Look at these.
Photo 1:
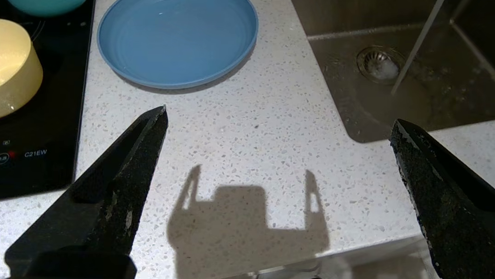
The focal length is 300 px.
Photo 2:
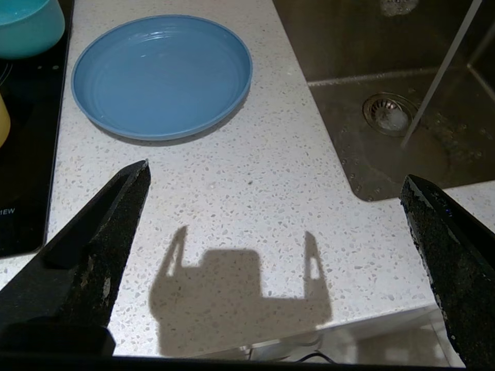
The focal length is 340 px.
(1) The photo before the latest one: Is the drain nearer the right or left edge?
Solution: right
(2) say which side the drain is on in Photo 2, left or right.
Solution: right
